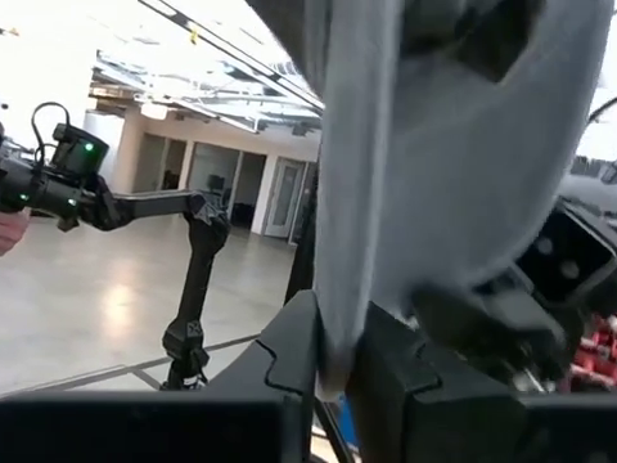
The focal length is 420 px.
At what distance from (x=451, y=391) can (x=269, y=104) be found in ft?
18.635

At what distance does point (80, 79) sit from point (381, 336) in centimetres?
544.3

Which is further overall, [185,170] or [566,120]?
[185,170]

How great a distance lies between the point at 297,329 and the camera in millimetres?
78

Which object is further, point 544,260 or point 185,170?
point 185,170

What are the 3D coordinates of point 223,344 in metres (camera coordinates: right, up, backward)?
(-0.699, -0.916, -3.319)

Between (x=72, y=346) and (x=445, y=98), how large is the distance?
315.1cm

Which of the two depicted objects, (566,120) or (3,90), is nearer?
(566,120)

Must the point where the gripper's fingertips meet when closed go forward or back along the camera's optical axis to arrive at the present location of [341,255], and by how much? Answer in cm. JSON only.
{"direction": "back", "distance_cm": 2.7}

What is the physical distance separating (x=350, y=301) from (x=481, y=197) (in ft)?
0.316

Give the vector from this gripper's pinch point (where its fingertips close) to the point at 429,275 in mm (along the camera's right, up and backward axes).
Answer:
(44, 2, -55)

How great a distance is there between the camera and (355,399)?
8.6 centimetres

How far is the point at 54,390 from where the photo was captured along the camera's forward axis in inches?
87.55

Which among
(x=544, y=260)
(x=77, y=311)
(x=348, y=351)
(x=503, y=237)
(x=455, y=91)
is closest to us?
(x=348, y=351)

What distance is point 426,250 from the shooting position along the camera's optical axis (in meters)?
0.160

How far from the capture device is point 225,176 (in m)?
5.470

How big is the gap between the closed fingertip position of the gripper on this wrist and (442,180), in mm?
72

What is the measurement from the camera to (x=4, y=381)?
2.164 m

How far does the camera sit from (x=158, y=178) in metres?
5.290

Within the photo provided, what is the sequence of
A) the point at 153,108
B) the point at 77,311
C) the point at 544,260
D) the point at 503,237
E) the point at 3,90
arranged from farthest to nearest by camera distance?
the point at 153,108 > the point at 3,90 > the point at 77,311 > the point at 544,260 > the point at 503,237

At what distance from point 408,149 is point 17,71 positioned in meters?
5.419

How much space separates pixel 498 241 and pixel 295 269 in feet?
1.929

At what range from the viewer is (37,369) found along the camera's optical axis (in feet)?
7.691

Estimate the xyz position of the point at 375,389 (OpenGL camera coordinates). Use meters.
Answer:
(0.012, -0.028, -0.074)

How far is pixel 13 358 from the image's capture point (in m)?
2.388

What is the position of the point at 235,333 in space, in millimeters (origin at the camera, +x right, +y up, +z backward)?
(-640, -895, -3582)

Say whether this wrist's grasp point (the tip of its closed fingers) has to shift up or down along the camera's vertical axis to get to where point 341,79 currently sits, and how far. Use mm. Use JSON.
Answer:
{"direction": "up", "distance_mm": 47}
